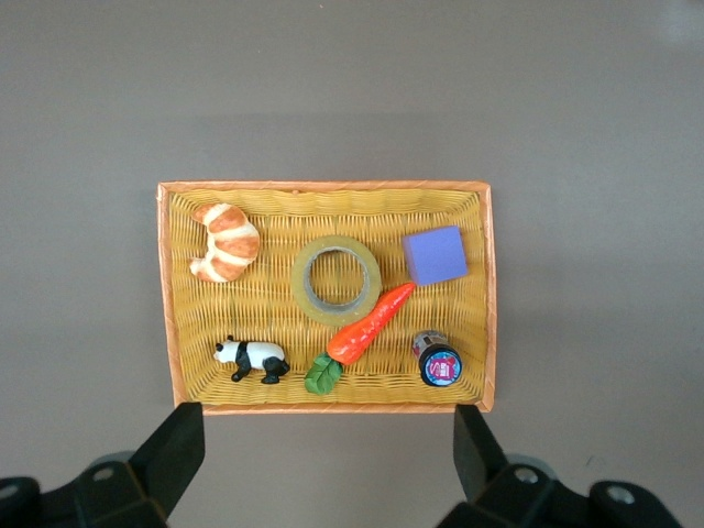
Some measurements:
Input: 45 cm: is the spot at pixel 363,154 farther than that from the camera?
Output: Yes
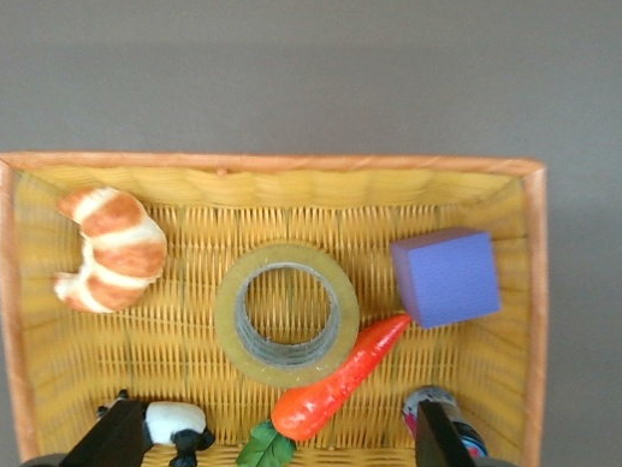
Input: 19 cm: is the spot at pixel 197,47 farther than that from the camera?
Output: Yes
